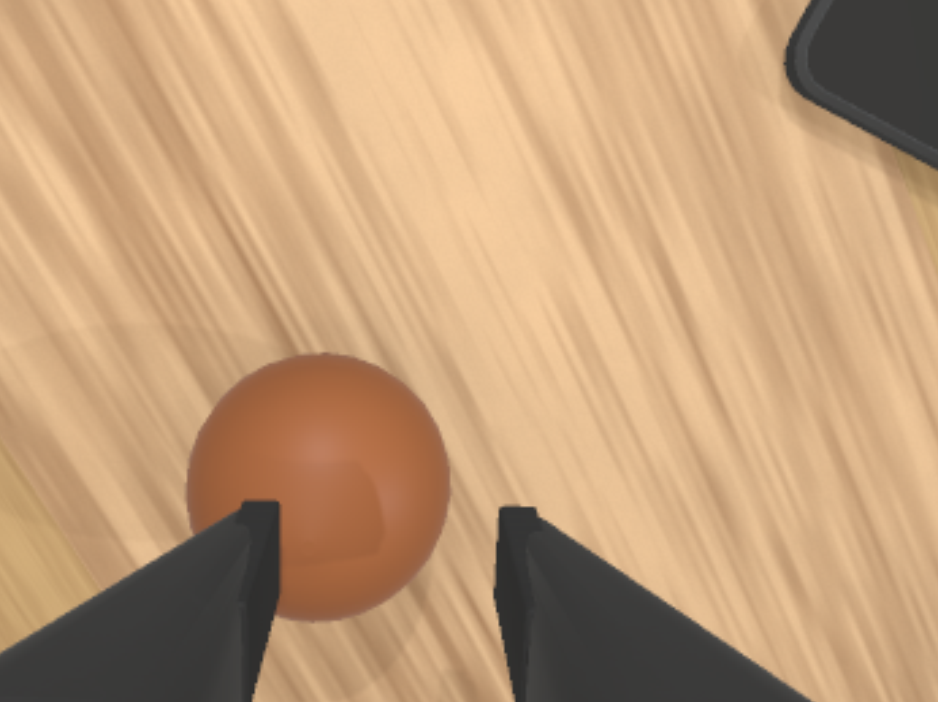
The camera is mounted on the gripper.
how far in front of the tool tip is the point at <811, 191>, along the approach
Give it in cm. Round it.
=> 7 centimeters
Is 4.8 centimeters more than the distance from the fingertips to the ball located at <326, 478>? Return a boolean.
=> true
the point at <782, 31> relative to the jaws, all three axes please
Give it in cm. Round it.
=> 9 centimeters right, 9 centimeters up, 7 centimeters forward
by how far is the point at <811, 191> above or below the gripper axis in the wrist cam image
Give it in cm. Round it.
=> 5 centimeters up
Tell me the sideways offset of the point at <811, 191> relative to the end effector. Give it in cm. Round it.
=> 10 centimeters right
